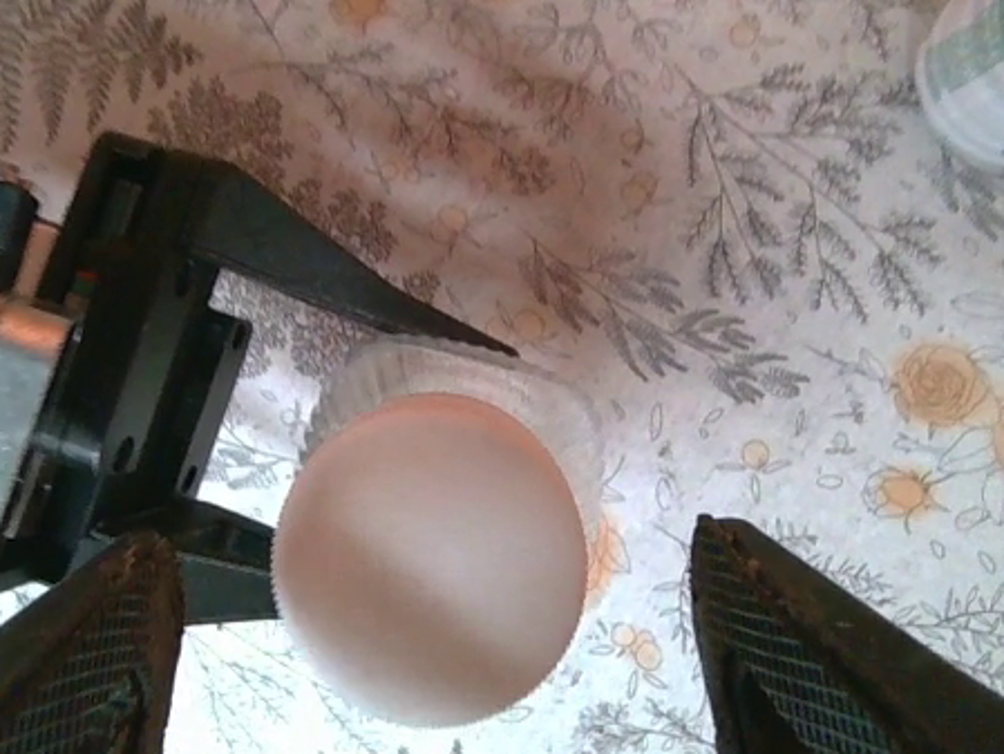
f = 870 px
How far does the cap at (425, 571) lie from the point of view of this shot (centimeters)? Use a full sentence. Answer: In camera coordinates, the cap at (425, 571) has a depth of 10.6 centimeters.
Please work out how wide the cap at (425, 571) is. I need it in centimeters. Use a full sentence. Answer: A gripper closing on the cap at (425, 571) needs an opening of about 3.9 centimeters.
